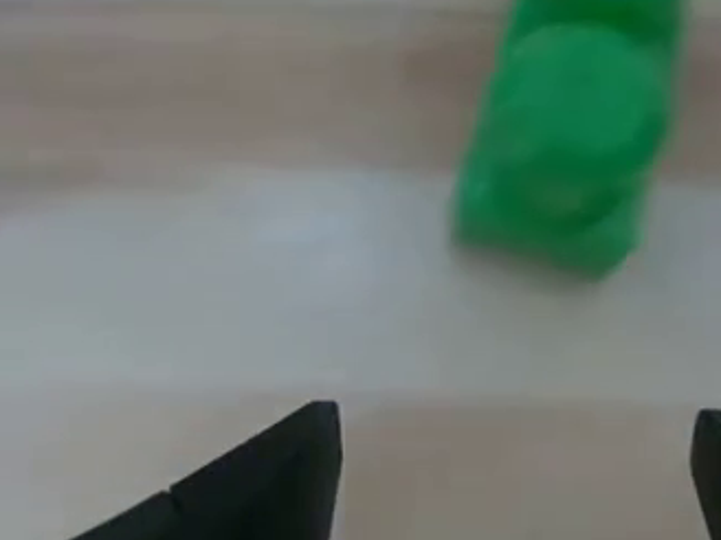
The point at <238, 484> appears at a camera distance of 8 centimeters.
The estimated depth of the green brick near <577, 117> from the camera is 11 centimeters.
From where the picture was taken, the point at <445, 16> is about 15 centimeters away.
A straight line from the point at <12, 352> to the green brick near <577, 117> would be 11 centimeters long.
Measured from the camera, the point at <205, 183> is 15 centimeters away.
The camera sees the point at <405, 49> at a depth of 15 centimeters.
